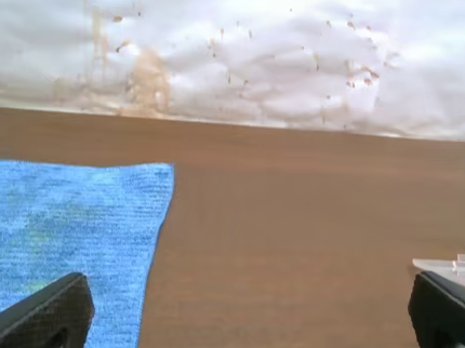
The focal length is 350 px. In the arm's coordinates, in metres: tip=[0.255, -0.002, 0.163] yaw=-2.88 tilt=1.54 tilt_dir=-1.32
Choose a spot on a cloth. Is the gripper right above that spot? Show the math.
Cloth: pixel (13, 222)
Going straight down, the gripper lands: below the picture
Gap right in the picture ≈ -0.225 m
Gap up in the picture ≈ 0.196 m
Picture right, in the arm's axes = (cos(yaw), sin(yaw)) = (cos(-2.88), sin(-2.88)) = (-0.966, -0.259)
Picture up, in the arm's axes = (-sin(yaw), cos(yaw)) = (0.259, -0.966)
Move = gap right * picture right + gap up * picture up = -0.225 * (-0.966, -0.259) + 0.196 * (0.259, -0.966) = (0.268, -0.131) m
Goal = tip + move = (0.255, -0.002) + (0.268, -0.131) = (0.523, -0.133) m
Distance to move = sqrt(0.268^2 + (-0.131)^2) = 0.298 m
Lined up (within 0.02 m)? 0.298 >= 0.02, so no
